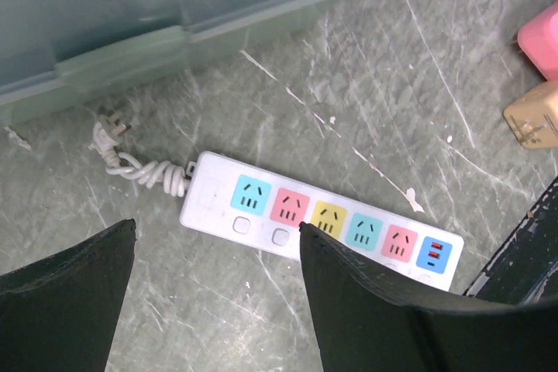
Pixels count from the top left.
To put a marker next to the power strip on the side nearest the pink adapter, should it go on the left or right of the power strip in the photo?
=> Right
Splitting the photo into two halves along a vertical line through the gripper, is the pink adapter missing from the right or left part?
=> Left
